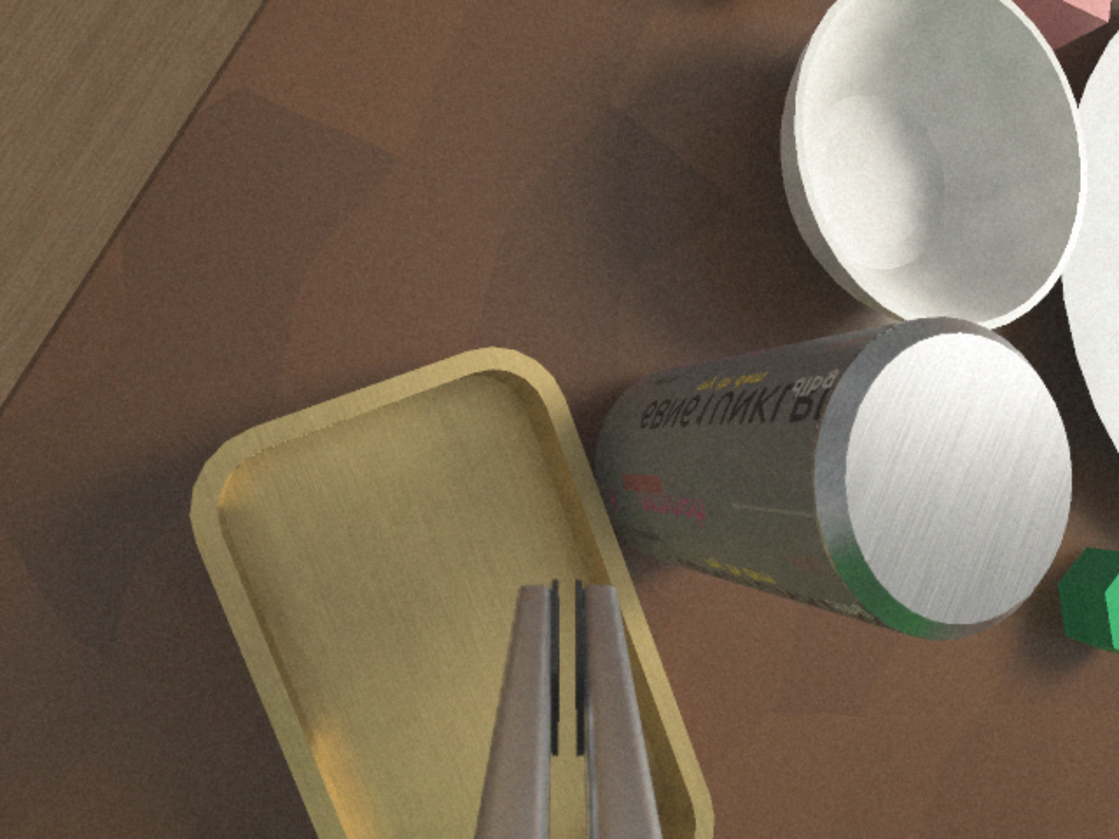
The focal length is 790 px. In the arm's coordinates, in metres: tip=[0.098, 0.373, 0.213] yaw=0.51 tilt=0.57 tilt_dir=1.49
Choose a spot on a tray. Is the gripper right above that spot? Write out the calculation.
Tray: pixel (422, 593)
Spot straight below the gripper: (435, 539)
Offset right in the image ~ -0.004 m
Offset up in the image ~ -0.016 m
Image right, in the arm's axes = (cos(yaw), sin(yaw)) = (cos(0.51), sin(0.51)) = (0.873, 0.488)
Image up, in the arm's axes = (-sin(yaw), cos(yaw)) = (-0.488, 0.873)
Move = offset right * image right + offset up * image up = -0.004 * (0.873, 0.488) + (-0.016) * (-0.488, 0.873) = (0.004, -0.016) m
New position = tip + move = (0.098, 0.373) + (0.004, -0.016) = (0.102, 0.357) m
Distance to move = sqrt(0.004**2 + (-0.016)**2) = 0.016 m
Lined up (within 0.02 m)? 0.016 < 0.02, so yes
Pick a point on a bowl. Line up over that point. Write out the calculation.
Bowl: pixel (934, 158)
Spot straight below the gripper: (435, 539)
Offset right in the image ~ 0.195 m
Offset up in the image ~ 0.140 m
Image right, in the arm's axes = (cos(yaw), sin(yaw)) = (cos(0.51), sin(0.51)) = (0.873, 0.488)
Image up, in the arm's axes = (-sin(yaw), cos(yaw)) = (-0.488, 0.873)
Move = offset right * image right + offset up * image up = 0.195 * (0.873, 0.488) + 0.140 * (-0.488, 0.873) = (0.102, 0.217) m
New position = tip + move = (0.098, 0.373) + (0.102, 0.217) = (0.200, 0.590) m
Distance to move = sqrt(0.102**2 + 0.217**2) = 0.240 m
Already lined up (within 0.02 m)? 0.240 >= 0.02, so no
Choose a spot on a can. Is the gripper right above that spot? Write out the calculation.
Can: pixel (850, 474)
Spot straight below the gripper: (435, 539)
Offset right in the image ~ 0.056 m
Offset up in the image ~ 0.022 m
Image right, in the arm's axes = (cos(yaw), sin(yaw)) = (cos(0.51), sin(0.51)) = (0.873, 0.488)
Image up, in the arm's axes = (-sin(yaw), cos(yaw)) = (-0.488, 0.873)
Move = offset right * image right + offset up * image up = 0.056 * (0.873, 0.488) + 0.022 * (-0.488, 0.873) = (0.038, 0.047) m
New position = tip + move = (0.098, 0.373) + (0.038, 0.047) = (0.136, 0.420) m
Distance to move = sqrt(0.038**2 + 0.047**2) = 0.060 m
Lined up (within 0.02 m)? 0.060 >= 0.02, so no
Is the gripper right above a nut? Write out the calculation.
Nut: pixel (1091, 598)
Spot straight below the gripper: (435, 539)
Offset right in the image ~ 0.259 m
Offset up in the image ~ -0.034 m
Image right, in the arm's axes = (cos(yaw), sin(yaw)) = (cos(0.51), sin(0.51)) = (0.873, 0.488)
Image up, in the arm's axes = (-sin(yaw), cos(yaw)) = (-0.488, 0.873)
Move = offset right * image right + offset up * image up = 0.259 * (0.873, 0.488) + (-0.034) * (-0.488, 0.873) = (0.243, 0.097) m
New position = tip + move = (0.098, 0.373) + (0.243, 0.097) = (0.341, 0.470) m
Distance to move = sqrt(0.243**2 + 0.097**2) = 0.262 m
Lined up (within 0.02 m)? 0.262 >= 0.02, so no
